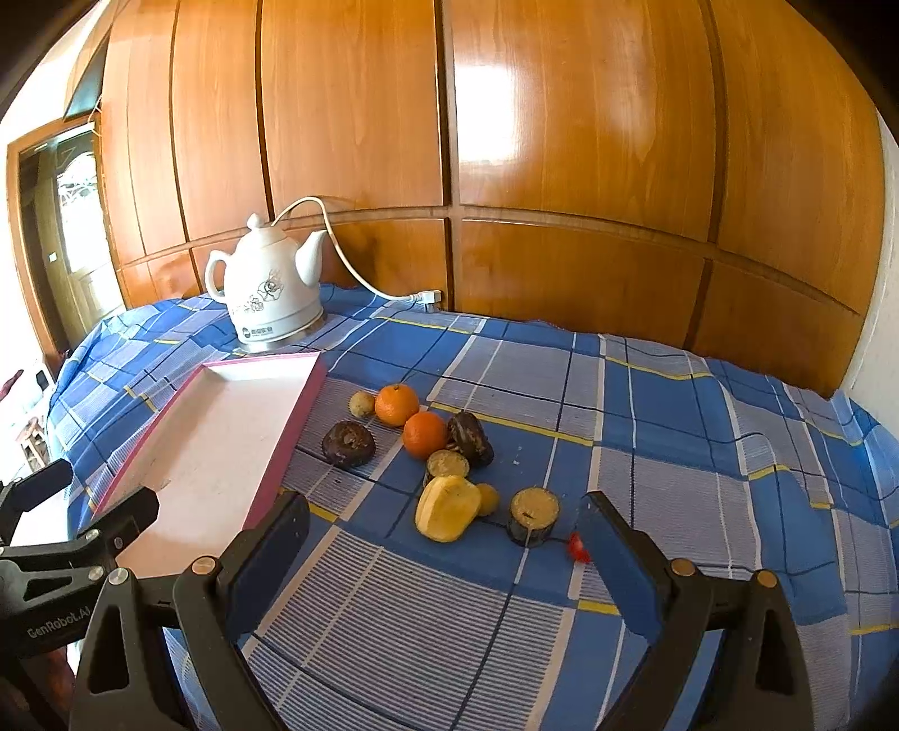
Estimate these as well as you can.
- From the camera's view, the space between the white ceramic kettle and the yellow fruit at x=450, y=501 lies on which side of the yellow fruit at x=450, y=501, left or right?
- Left.
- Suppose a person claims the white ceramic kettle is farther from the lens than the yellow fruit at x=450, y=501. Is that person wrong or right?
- Right.
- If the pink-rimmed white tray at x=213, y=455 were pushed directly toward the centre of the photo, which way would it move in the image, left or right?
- Right.
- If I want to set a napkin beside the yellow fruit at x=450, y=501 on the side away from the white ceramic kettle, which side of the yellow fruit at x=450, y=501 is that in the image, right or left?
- Right.
